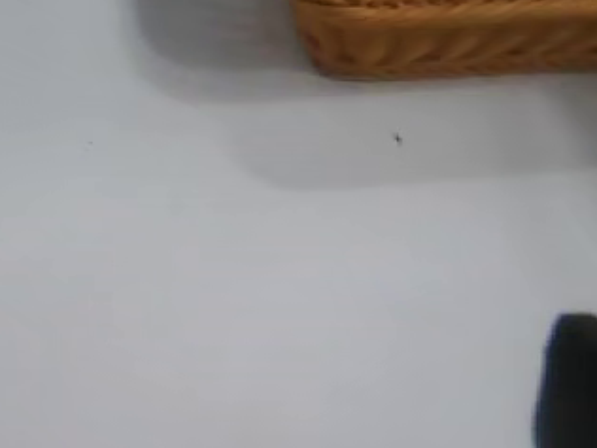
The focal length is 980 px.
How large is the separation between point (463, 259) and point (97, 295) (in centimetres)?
14.4

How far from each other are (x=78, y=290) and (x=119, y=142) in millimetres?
71

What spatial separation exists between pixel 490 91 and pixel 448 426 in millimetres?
160

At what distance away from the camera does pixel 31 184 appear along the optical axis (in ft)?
1.25

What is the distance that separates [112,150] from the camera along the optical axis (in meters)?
0.40

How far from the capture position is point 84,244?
0.37 m

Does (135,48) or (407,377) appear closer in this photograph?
(407,377)

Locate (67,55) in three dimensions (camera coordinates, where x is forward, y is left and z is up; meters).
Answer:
(0.421, 0.102, 0.074)

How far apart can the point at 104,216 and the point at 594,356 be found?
0.943ft

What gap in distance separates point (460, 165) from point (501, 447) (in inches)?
4.71

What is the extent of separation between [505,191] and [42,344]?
19.8cm

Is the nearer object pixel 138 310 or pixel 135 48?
pixel 138 310

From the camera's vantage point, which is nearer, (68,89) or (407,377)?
(407,377)

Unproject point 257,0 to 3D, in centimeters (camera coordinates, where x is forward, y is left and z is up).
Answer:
(45.6, 1.9, 10.5)

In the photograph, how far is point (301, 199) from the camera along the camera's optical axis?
1.301ft

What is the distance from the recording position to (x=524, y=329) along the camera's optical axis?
38.1 cm

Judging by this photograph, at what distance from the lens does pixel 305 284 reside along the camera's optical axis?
0.38 m

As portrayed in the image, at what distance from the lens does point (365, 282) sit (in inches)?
14.97

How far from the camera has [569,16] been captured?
389mm

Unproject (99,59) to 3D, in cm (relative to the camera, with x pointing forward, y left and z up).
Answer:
(42.3, 8.8, 7.3)

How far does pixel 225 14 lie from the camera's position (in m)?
0.45
